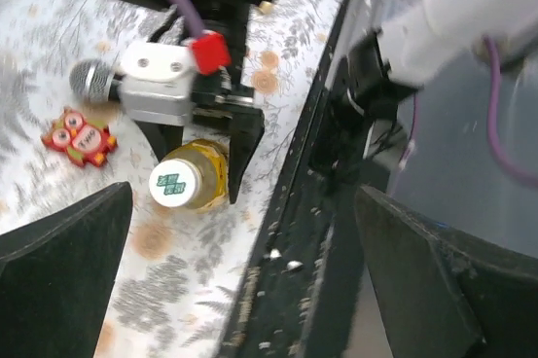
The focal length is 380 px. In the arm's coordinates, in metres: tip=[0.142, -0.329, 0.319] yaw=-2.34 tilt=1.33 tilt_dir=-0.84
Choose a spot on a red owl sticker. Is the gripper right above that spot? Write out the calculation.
Red owl sticker: at (85, 139)
Going straight down, the gripper lands at: (168, 279)
Offset right in the image ≈ -0.107 m
Offset up in the image ≈ 0.140 m
Image right, in the arm's axes = (cos(yaw), sin(yaw)) = (cos(-2.34), sin(-2.34)) = (-0.696, -0.718)
Image up, in the arm's axes = (-sin(yaw), cos(yaw)) = (0.718, -0.696)
Move = offset right × image right + offset up × image up = -0.107 × (-0.696, -0.718) + 0.140 × (0.718, -0.696) = (0.175, -0.021) m
Target = tip + move = (0.142, -0.329) + (0.175, -0.021) = (0.317, -0.350) m
Length of the move = √(0.175² + (-0.021)²) = 0.176 m
Lined up (within 0.02 m)? 0.176 ≥ 0.02, so no
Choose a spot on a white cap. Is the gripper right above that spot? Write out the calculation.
White cap: at (175, 178)
Going straight down, the gripper lands at: (168, 279)
Offset right in the image ≈ -0.020 m
Offset up in the image ≈ 0.036 m
Image right, in the arm's axes = (cos(yaw), sin(yaw)) = (cos(-2.34), sin(-2.34)) = (-0.696, -0.718)
Image up, in the arm's axes = (-sin(yaw), cos(yaw)) = (0.718, -0.696)
Move = offset right × image right + offset up × image up = -0.020 × (-0.696, -0.718) + 0.036 × (0.718, -0.696) = (0.040, -0.011) m
Target = tip + move = (0.142, -0.329) + (0.040, -0.011) = (0.182, -0.340) m
Length of the move = √(0.040² + (-0.011)²) = 0.041 m
Lined up (within 0.02 m)? 0.041 ≥ 0.02, so no
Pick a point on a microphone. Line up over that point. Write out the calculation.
Microphone: at (93, 81)
Going straight down, the gripper lands at: (168, 279)
Offset right in the image ≈ -0.106 m
Offset up in the image ≈ 0.198 m
Image right, in the arm's axes = (cos(yaw), sin(yaw)) = (cos(-2.34), sin(-2.34)) = (-0.696, -0.718)
Image up, in the arm's axes = (-sin(yaw), cos(yaw)) = (0.718, -0.696)
Move = offset right × image right + offset up × image up = -0.106 × (-0.696, -0.718) + 0.198 × (0.718, -0.696) = (0.216, -0.062) m
Target = tip + move = (0.142, -0.329) + (0.216, -0.062) = (0.358, -0.391) m
Length of the move = √(0.216² + (-0.062)²) = 0.225 m
Lined up before the move (within 0.02 m)? 0.225 ≥ 0.02, so no
